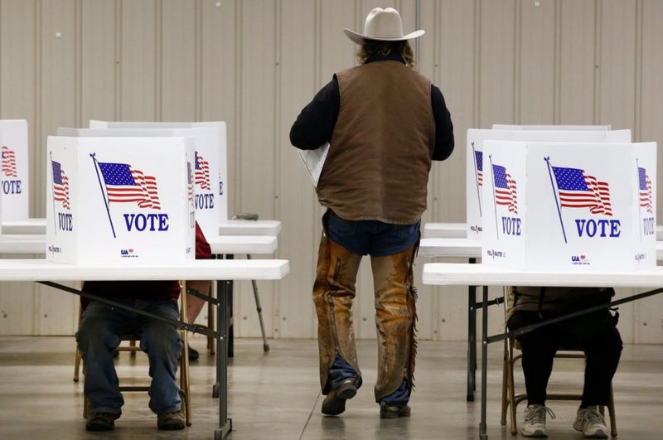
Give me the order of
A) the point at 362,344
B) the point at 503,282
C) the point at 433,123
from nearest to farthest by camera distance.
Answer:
the point at 503,282 → the point at 433,123 → the point at 362,344

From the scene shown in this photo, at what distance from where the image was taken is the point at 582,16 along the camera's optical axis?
1427cm

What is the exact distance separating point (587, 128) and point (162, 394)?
10.6 feet

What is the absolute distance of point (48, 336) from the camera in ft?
48.0

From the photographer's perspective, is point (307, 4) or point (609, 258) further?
point (307, 4)

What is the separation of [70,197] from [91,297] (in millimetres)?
389

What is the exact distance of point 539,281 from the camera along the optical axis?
25.0 ft

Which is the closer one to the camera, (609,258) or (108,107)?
(609,258)

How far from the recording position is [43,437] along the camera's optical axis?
28.8ft

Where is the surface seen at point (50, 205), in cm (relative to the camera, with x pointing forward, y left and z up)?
(834, 103, 5)

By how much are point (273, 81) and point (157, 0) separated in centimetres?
90

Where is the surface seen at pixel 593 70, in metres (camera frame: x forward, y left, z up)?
(14.30, -1.65, 0.94)

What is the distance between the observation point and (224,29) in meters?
14.5

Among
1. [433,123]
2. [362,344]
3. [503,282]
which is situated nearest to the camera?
[503,282]

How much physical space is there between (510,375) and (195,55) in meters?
5.93

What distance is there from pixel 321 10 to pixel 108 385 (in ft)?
19.8

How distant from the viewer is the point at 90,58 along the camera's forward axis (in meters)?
14.5

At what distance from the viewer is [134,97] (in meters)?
14.5

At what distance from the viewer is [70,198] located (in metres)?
8.12

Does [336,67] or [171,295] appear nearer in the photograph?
[171,295]

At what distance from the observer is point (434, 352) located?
1348 cm

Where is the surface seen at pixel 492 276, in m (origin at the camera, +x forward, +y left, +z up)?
(7.67, -0.54, -0.19)

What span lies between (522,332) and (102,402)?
5.61ft
